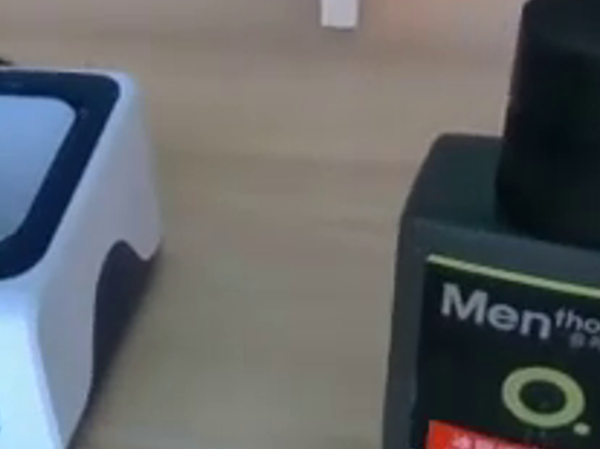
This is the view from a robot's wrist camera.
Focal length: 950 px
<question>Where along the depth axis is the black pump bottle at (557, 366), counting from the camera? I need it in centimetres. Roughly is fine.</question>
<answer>18 centimetres</answer>
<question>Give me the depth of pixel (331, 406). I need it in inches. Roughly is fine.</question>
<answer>11 inches</answer>
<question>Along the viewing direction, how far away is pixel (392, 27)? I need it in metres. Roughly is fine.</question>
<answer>0.45 metres</answer>
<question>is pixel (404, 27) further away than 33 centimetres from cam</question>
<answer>yes</answer>
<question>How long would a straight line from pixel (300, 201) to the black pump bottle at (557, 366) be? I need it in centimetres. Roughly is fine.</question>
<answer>18 centimetres</answer>
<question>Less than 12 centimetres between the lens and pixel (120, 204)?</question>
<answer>no</answer>
